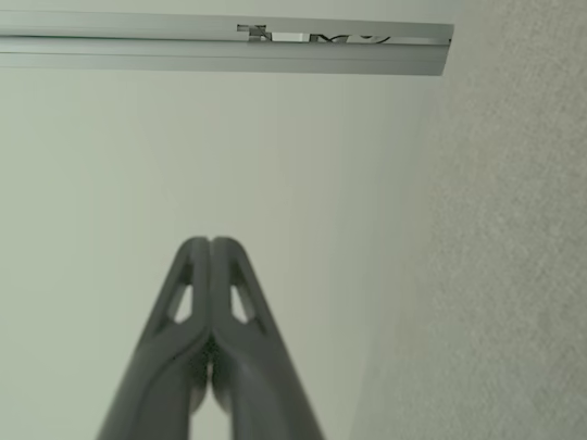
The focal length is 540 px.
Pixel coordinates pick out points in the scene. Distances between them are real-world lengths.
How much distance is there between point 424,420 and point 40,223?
0.614 meters

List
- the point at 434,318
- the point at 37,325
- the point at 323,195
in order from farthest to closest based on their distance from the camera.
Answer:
the point at 37,325 > the point at 323,195 > the point at 434,318

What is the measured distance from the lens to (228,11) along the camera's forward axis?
0.617 meters

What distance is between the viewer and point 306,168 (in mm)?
746

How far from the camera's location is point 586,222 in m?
0.222

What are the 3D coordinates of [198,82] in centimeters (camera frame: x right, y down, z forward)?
(-12.1, -17.3, 65.7)

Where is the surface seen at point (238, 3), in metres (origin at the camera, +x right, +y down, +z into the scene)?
(-0.065, -0.251, 0.614)

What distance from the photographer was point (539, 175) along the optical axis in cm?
25.3

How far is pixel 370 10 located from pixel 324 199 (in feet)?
0.851

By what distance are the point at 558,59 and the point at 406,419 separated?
0.280 m

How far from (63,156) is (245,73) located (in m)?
0.274

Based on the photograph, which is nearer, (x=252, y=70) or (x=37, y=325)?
(x=252, y=70)

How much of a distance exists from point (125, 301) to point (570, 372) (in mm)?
741

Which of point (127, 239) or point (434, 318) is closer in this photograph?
point (434, 318)

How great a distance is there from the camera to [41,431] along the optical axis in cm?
103.5

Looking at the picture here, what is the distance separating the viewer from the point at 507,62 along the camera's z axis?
0.289m

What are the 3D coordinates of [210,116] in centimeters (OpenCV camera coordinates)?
(-11.0, -13.5, 68.6)

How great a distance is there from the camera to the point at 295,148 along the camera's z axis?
72.6cm

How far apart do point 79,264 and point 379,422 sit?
52.8 centimetres

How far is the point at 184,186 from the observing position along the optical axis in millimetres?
740

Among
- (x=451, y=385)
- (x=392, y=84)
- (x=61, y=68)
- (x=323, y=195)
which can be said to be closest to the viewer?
(x=451, y=385)

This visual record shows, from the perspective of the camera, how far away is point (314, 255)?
0.834m
